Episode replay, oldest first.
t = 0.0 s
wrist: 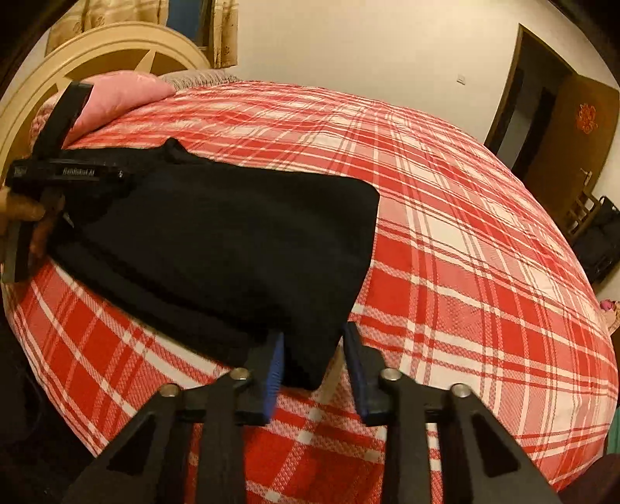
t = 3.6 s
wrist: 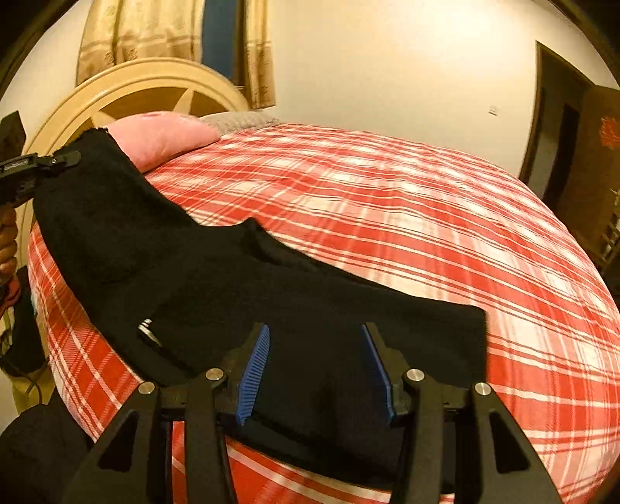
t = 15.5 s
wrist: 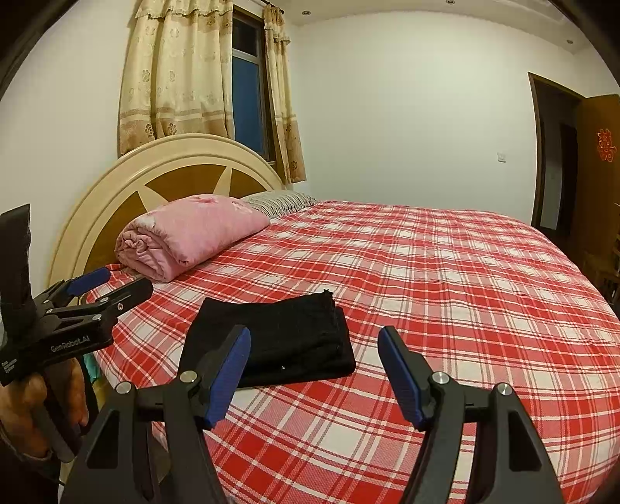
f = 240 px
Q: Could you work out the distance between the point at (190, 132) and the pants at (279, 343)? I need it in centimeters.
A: 135.7
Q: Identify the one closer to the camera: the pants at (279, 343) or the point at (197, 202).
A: pants at (279, 343)
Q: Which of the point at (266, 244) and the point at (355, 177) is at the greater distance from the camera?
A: point at (355, 177)
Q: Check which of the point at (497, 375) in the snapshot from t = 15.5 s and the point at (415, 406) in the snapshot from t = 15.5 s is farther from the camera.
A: point at (497, 375) in the snapshot from t = 15.5 s
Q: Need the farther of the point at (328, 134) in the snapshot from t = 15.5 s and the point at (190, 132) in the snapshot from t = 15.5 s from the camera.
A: point at (328, 134) in the snapshot from t = 15.5 s
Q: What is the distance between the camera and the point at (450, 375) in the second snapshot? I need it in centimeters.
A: 14.5
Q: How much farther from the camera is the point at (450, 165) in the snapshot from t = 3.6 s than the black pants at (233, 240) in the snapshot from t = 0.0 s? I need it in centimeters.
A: 59.0
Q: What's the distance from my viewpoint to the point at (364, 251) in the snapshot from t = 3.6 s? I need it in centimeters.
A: 29.1
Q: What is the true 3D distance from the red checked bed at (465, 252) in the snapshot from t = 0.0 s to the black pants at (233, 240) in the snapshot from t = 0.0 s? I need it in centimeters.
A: 21.4
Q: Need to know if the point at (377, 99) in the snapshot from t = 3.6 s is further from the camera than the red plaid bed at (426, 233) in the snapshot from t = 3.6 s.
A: Yes
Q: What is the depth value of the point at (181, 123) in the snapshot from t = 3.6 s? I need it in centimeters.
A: 68.0
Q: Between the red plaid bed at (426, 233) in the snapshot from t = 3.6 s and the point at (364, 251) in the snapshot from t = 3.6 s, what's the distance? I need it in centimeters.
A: 12.2
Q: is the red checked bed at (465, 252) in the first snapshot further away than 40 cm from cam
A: No
